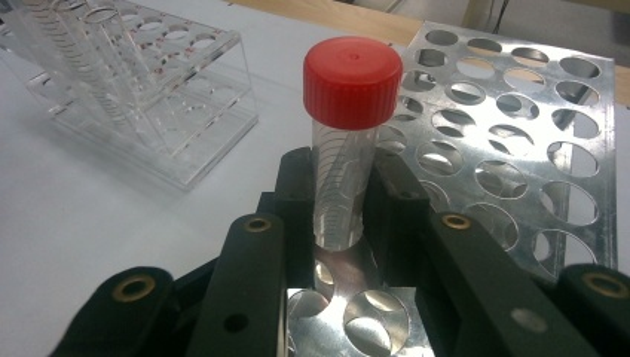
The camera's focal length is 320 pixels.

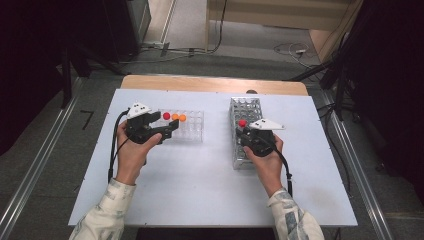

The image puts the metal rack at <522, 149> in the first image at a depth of 132mm.
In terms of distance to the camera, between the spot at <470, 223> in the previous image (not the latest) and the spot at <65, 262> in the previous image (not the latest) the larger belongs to the spot at <65, 262> in the previous image (not the latest).
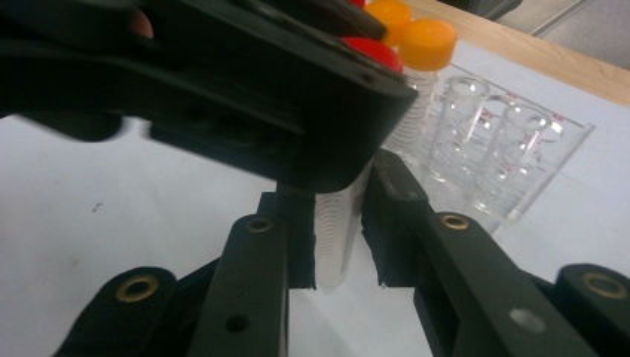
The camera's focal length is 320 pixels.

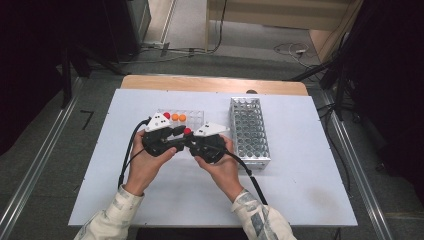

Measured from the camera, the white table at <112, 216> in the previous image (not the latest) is 220mm away.
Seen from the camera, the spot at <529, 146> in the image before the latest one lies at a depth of 153mm.
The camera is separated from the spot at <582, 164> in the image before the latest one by 235mm.
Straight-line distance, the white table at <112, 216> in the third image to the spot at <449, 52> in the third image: 226mm.
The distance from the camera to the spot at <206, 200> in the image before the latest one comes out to 226mm.
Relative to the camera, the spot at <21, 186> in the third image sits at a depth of 238mm.
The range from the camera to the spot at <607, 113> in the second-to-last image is 266mm.
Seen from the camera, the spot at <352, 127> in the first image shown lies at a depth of 65mm.
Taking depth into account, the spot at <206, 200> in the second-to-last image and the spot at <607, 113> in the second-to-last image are 328mm apart.
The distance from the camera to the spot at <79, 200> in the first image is 213mm.
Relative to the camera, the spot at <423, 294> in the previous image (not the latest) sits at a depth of 78mm.
